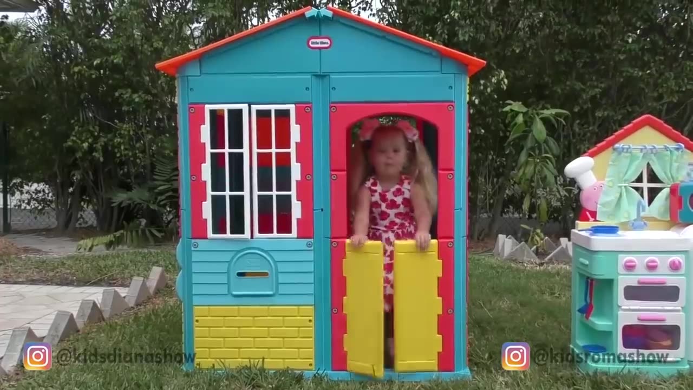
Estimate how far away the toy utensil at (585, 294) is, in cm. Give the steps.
Edges: (590, 279), (581, 314)
Real span ≈ 20.5 cm
Span in pixels = √((590 - 581)² + (314 - 279)²) = 36 px
Focal length ≈ 610 px
Depth = focal length × real span / span in pixels = 610 × 20.5 / 36 = 347.4 cm
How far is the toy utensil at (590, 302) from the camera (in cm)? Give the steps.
Edges: (593, 279), (588, 319)
Real span ≈ 22.6 cm
Span in pixels = √((593 - 588)² + (319 - 279)²) = 40 px
Depth = focal length × real span / span in pixels = 610 × 22.6 / 40 = 344.6 cm
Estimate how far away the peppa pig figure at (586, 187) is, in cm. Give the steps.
Edges: (576, 158), (596, 219)
Real span ≈ 36.6 cm
Span in pixels = √((596 - 576)² + (219 - 158)²) = 64 px
Depth = focal length × real span / span in pixels = 610 × 36.6 / 64 = 348.8 cm
